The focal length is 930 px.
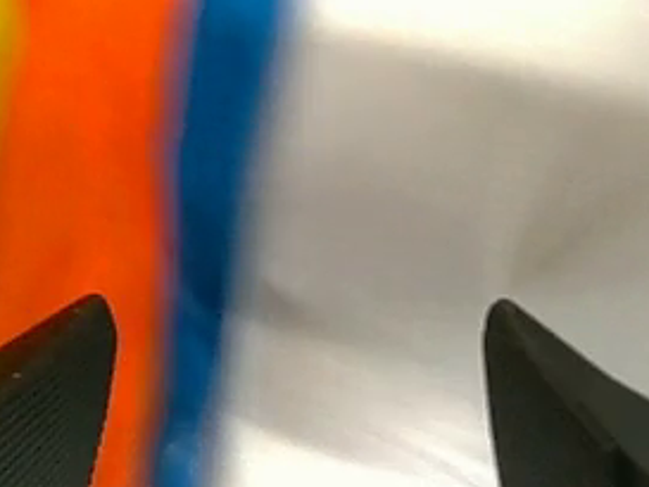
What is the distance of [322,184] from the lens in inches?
5.94

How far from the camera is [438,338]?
160 millimetres

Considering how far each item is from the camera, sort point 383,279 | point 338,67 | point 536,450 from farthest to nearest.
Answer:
point 383,279 → point 338,67 → point 536,450

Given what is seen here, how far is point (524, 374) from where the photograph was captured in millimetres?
120

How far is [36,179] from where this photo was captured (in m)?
0.175

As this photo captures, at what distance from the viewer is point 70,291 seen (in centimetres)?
18.6

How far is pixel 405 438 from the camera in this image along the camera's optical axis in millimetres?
179

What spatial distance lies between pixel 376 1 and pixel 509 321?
1.95 inches

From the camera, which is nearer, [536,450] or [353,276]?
[536,450]

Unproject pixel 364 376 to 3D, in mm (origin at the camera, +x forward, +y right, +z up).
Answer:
(174, 8, -25)

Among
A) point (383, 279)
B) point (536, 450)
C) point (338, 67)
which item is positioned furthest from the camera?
point (383, 279)

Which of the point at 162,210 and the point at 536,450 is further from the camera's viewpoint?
the point at 162,210

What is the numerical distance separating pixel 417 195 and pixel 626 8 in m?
0.044

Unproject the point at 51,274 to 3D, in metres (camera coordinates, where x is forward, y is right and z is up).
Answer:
(0.186, -0.055, -0.006)

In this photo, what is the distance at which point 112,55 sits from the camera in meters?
0.151

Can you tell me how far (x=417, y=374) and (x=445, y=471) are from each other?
0.082 ft

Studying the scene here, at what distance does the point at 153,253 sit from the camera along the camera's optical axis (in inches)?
6.82

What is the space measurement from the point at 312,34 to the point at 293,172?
0.026 m

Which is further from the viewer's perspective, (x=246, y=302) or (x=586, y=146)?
(x=246, y=302)

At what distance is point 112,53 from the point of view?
0.151 meters

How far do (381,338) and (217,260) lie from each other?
3.4 cm

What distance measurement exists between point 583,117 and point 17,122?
0.103 metres

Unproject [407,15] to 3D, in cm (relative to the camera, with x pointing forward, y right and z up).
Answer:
(12.7, 1.2, 3.1)
